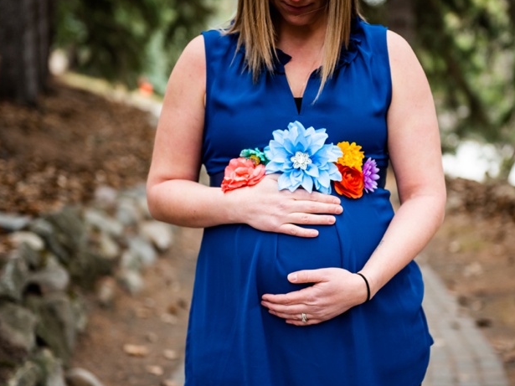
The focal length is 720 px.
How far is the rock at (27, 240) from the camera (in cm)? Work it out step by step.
Edge pixels: (9, 236), (44, 244)
Real span ~ 27.9 cm
Apparent span = sqrt((44 - 9)**2 + (244 - 236)**2) = 36 px
Distance = focal length * real span / apparent span = 720 * 27.9 / 36 = 558.0 cm
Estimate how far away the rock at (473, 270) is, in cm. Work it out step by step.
Edge pixels: (463, 270), (483, 270)
Real span ~ 21.8 cm
Apparent span = 483 - 463 = 20 px
Distance = focal length * real span / apparent span = 720 * 21.8 / 20 = 784.8 cm
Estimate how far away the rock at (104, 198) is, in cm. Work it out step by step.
Edge pixels: (93, 196), (117, 196)
Real span ~ 27.1 cm
Apparent span = 117 - 93 = 24 px
Distance = focal length * real span / apparent span = 720 * 27.1 / 24 = 813.0 cm
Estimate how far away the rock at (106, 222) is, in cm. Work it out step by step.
Edge pixels: (84, 212), (122, 232)
Real span ~ 43.0 cm
Apparent span = sqrt((122 - 84)**2 + (232 - 212)**2) = 43 px
Distance = focal length * real span / apparent span = 720 * 43.0 / 43 = 720.0 cm
